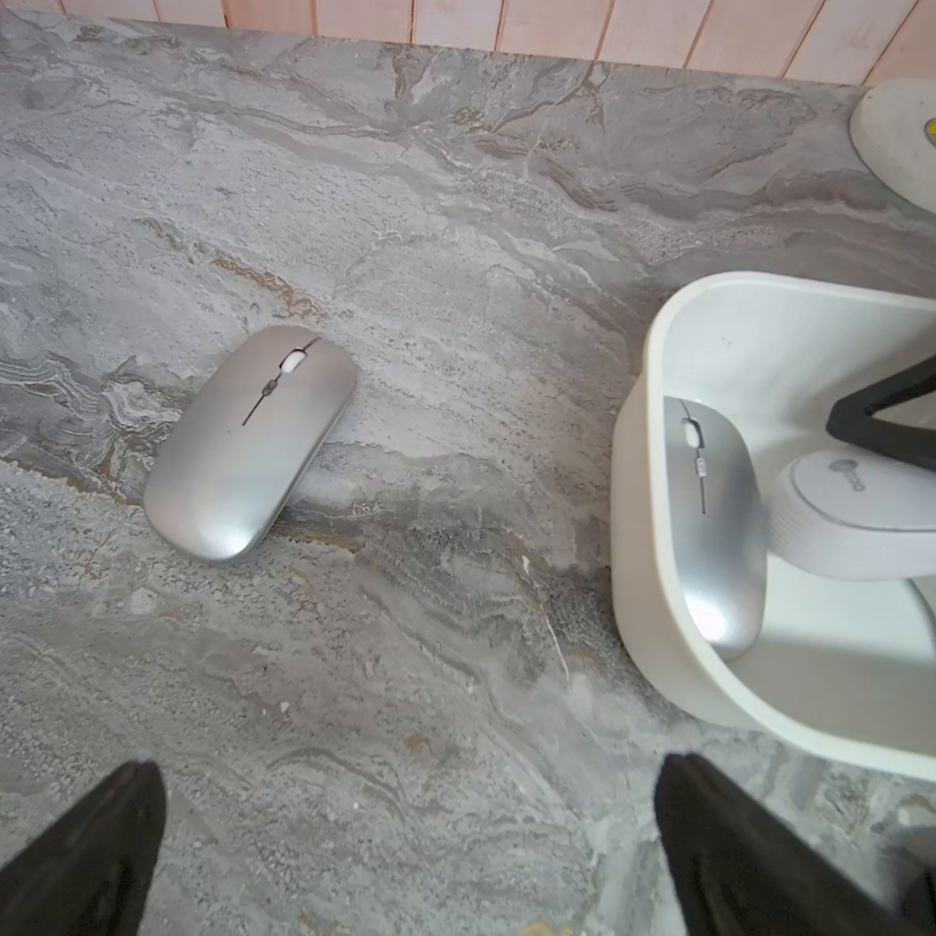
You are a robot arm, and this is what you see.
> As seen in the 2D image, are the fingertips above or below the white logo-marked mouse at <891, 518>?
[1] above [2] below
2
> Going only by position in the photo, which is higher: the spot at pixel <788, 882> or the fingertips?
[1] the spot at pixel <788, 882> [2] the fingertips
2
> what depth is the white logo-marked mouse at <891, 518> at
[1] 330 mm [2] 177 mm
2
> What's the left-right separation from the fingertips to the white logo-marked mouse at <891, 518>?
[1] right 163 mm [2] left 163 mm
1
